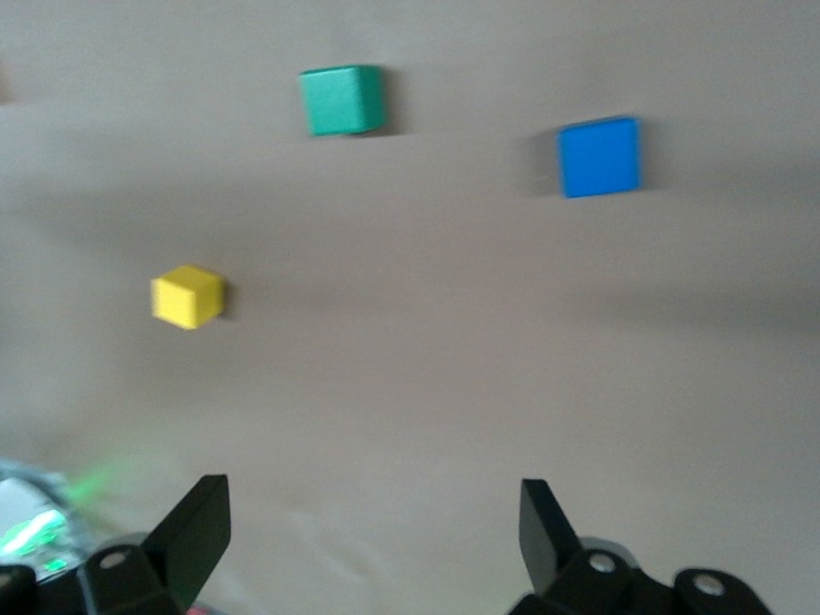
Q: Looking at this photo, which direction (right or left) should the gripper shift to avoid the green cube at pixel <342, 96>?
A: right
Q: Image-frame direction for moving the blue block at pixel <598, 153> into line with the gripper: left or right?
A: left
